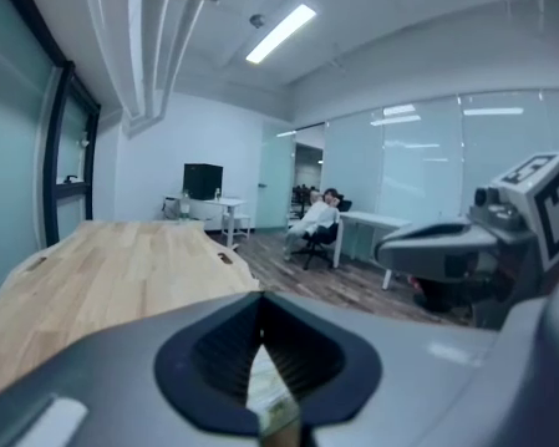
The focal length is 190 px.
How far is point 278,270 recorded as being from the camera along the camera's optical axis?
2.42m

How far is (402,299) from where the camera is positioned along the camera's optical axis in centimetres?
185.6

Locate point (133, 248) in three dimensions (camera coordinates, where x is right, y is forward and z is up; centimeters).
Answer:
(-58.9, 63.9, -11.8)

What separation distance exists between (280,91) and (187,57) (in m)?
2.17

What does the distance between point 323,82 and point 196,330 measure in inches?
173.75

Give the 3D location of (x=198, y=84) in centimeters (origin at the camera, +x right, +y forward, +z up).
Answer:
(-143.2, 264.6, 252.2)

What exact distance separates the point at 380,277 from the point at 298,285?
1.18m

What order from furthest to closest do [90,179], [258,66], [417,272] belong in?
[258,66], [90,179], [417,272]

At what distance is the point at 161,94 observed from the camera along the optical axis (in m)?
2.31

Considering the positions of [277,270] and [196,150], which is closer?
[277,270]

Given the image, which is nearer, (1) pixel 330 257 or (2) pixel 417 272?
(2) pixel 417 272

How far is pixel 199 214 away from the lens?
10.238 feet

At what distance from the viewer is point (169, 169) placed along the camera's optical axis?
8.919ft

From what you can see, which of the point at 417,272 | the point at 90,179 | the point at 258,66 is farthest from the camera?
the point at 258,66

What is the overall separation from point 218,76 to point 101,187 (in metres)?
2.92

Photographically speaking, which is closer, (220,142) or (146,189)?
(146,189)

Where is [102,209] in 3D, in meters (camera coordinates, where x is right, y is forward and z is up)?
(-1.915, 1.533, 0.096)

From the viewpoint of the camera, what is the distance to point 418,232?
0.550ft

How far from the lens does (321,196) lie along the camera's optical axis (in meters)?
2.92

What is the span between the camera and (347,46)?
2.34 meters

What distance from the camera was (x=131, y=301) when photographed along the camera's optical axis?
0.36 metres

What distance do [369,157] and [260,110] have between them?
2393mm

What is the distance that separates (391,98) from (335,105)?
1098mm
